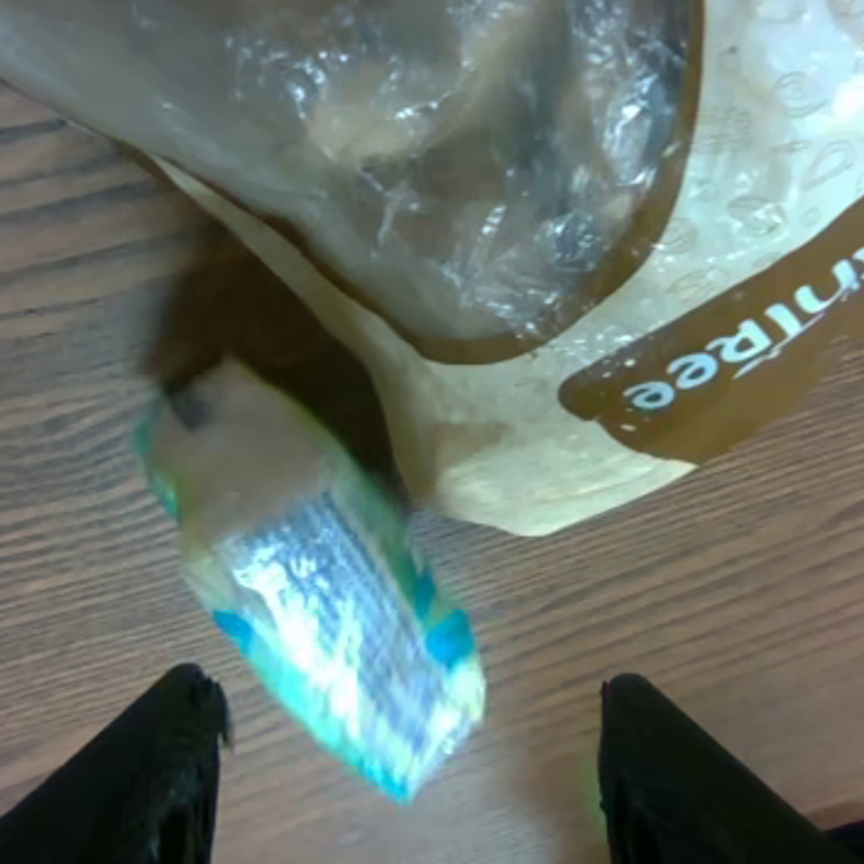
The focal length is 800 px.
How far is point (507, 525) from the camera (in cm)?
16.3
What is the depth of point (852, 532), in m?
0.215
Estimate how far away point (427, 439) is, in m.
0.140
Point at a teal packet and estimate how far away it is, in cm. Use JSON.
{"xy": [307, 573], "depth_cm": 12.0}
